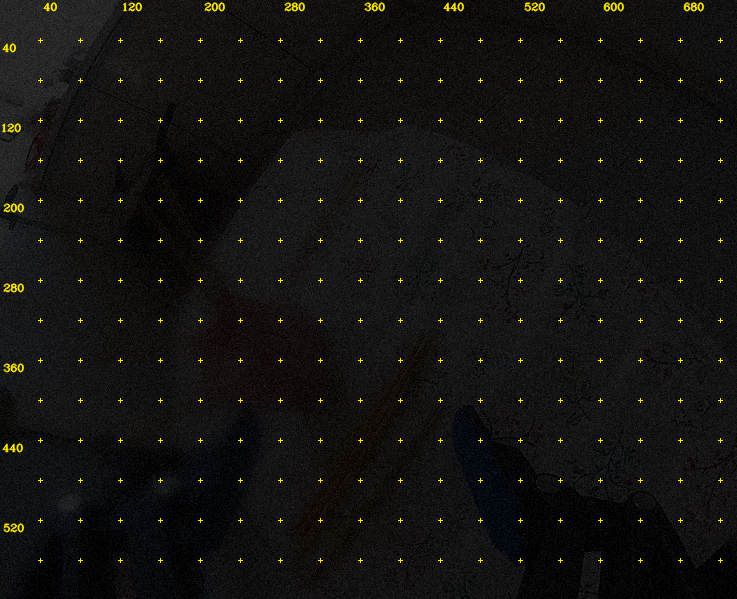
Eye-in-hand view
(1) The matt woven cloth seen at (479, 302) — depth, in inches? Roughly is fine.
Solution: 10 inches
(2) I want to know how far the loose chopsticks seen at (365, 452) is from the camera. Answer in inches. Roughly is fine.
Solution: 10 inches
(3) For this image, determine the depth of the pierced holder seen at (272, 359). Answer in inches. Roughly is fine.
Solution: 10 inches
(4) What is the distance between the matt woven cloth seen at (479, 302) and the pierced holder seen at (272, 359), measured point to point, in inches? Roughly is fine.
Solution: 6 inches
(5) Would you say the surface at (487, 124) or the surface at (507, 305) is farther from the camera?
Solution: the surface at (487, 124)
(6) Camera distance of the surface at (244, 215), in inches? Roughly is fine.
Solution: 20 inches
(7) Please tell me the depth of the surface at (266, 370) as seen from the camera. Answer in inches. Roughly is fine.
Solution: 10 inches
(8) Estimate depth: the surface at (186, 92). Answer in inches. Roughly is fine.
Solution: 34 inches
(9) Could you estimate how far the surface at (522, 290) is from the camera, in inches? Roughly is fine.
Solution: 9 inches
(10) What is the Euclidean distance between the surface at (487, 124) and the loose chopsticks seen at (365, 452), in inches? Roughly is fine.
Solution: 25 inches
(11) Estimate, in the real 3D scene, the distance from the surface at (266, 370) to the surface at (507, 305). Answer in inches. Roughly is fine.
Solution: 7 inches
